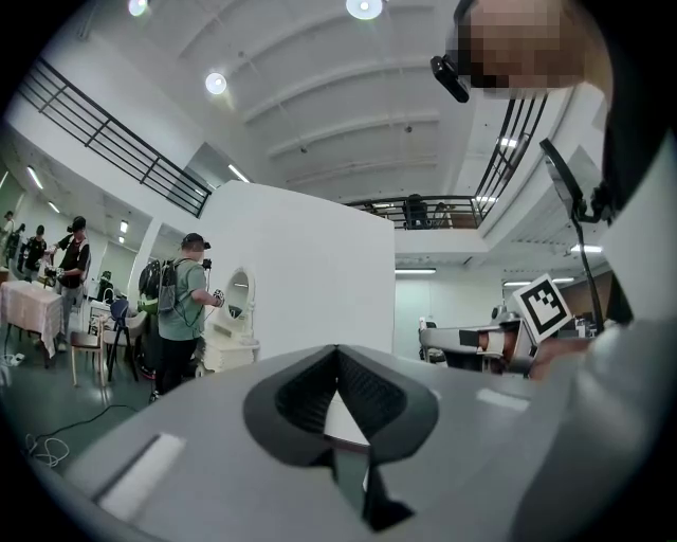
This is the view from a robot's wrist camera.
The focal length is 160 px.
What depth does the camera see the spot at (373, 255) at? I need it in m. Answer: 1.39m.
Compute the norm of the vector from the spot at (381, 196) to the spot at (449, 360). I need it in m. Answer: 6.91m.
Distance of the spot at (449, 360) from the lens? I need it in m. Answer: 0.19m.
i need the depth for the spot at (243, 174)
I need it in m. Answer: 4.19m.
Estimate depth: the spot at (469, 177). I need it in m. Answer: 4.32m.
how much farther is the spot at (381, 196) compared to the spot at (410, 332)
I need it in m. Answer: 2.62m.
